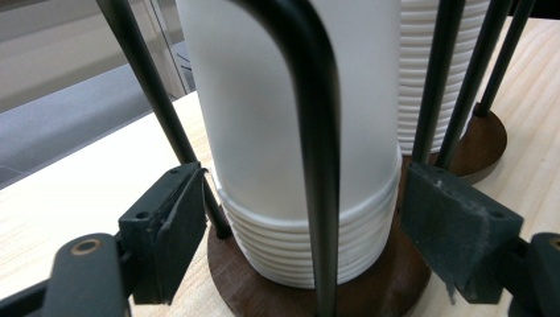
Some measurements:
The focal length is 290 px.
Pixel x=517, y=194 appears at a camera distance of 15 centimetres.
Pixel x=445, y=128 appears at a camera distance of 15 centimetres.
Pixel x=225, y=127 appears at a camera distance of 7 centimetres.
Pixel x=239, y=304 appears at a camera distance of 12 centimetres.
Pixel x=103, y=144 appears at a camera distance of 25 centimetres.
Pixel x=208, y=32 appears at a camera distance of 6 centimetres.
